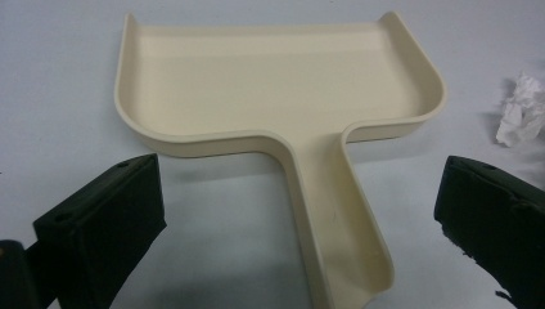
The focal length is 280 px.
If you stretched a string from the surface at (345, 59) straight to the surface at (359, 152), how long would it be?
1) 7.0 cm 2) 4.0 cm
1
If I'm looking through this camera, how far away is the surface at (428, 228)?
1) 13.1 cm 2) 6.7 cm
1
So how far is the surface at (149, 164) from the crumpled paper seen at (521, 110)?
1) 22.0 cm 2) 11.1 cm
1
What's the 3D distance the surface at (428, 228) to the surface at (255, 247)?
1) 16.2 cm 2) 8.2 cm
2
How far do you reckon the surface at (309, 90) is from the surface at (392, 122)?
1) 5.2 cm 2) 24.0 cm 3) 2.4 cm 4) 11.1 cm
1
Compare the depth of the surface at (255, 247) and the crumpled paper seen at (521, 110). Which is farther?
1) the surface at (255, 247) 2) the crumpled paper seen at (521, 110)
2
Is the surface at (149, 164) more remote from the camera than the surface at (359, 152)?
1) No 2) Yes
1
